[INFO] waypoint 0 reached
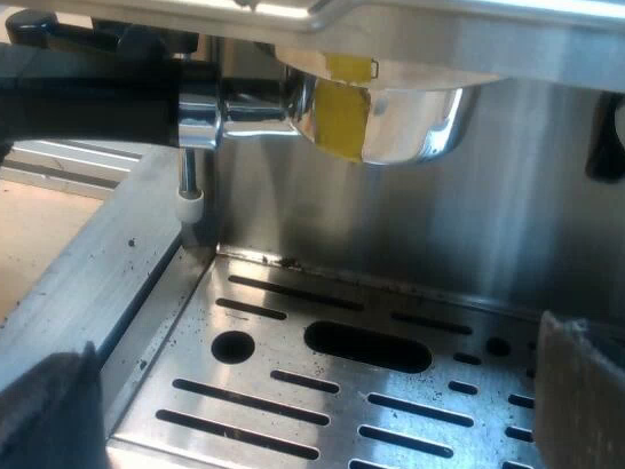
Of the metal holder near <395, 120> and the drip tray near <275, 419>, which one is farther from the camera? drip tray
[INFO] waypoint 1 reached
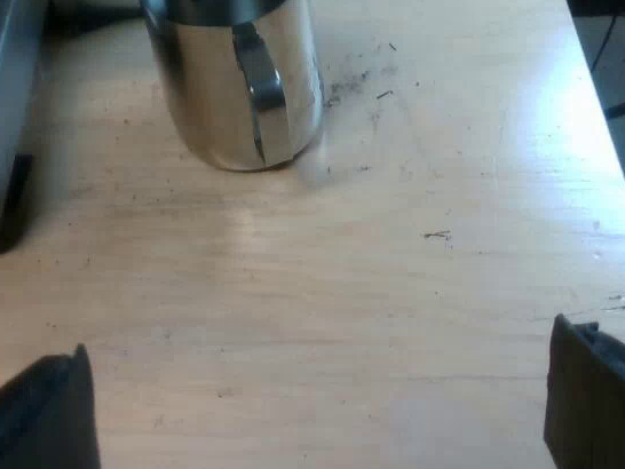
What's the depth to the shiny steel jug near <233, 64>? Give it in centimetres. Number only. 28.9
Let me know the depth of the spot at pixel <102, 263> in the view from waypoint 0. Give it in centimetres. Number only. 35.0
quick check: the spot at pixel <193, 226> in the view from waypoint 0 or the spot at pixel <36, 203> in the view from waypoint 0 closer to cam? spot at pixel <193, 226> in the view from waypoint 0
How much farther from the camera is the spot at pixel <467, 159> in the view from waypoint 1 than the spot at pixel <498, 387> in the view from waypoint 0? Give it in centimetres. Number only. 5.9
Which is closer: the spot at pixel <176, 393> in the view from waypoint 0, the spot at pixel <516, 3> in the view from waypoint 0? spot at pixel <516, 3> in the view from waypoint 0
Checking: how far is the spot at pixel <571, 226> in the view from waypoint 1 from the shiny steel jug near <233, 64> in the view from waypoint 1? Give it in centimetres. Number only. 16.8
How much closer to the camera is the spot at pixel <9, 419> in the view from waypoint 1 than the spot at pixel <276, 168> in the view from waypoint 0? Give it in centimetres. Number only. 23.4
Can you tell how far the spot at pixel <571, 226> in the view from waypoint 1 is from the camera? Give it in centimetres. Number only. 32.3
